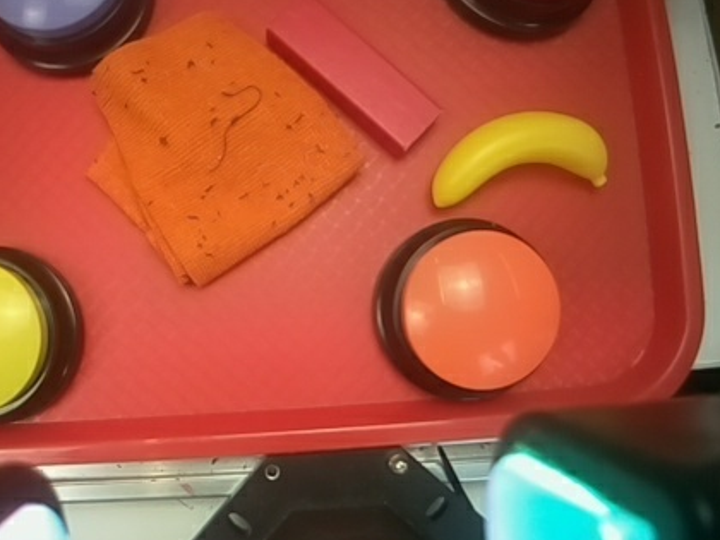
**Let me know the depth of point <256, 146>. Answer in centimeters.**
~26.7 centimeters

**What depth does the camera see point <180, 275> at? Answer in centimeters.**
~26.4 centimeters

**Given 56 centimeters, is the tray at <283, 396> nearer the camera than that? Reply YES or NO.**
YES

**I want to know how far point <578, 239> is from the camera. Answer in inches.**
~11.9 inches

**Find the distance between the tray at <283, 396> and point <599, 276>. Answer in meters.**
~0.172 meters

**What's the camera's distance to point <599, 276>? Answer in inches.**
~11.9 inches

